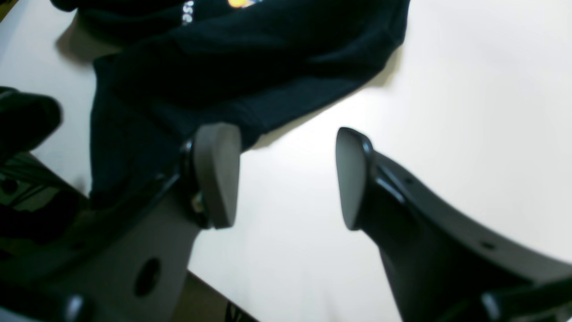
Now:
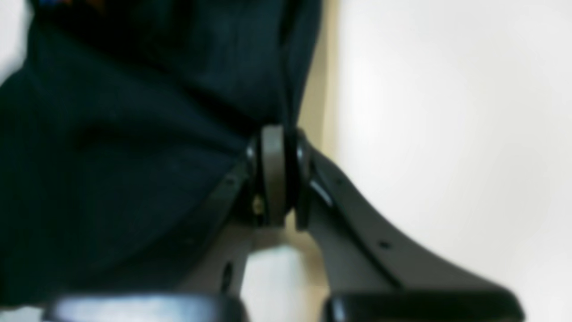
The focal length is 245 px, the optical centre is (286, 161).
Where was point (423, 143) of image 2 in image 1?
[498, 115]
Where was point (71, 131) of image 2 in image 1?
[264, 37]
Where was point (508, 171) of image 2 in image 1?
[548, 143]
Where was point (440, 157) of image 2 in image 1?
[507, 125]
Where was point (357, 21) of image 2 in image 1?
[468, 30]
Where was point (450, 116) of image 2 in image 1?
[518, 104]
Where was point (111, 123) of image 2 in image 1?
[295, 40]
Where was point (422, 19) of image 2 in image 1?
[511, 42]
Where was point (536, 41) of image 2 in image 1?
out of view
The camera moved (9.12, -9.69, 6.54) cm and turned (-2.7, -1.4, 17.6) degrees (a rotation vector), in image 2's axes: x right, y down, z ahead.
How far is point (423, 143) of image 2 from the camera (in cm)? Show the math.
In image 1: (498, 115)
Lens distortion: small
Corrected for the turn = (498, 115) rotated by (2.7, 1.4, -17.6) degrees = (485, 36)
Parallax in y = 36 − 143 = -107 px
Pixels from centre = 36 − 161 = -125 px
Depth = (focal length × move down − pixels from centre × move ahead) ÷ parallax = (245 × (-9.69) − (-125) × 6.54) ÷ (-107) = (-2374.05 − (-817.5)) ÷ (-107) = -1556.55 ÷ (-107) = 14.5 cm
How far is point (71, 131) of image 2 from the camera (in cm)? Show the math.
In image 1: (264, 37)
Lens distortion: small
Corrected for the turn = (264, 37) rotated by (2.7, 1.4, -17.6) degrees = (231, 35)
Parallax in x = 231 − 71 = 160 px
Pixels from centre = 231 − 286 = -55 px
Depth = (focal length × move right − pixels from centre × move ahead) ÷ parallax = (245 × 9.12 − (-55) × 6.54) ÷ 160 = (2234.4 − (-359.7)) ÷ 160 = 2594.1 ÷ 160 = 16.2 cm
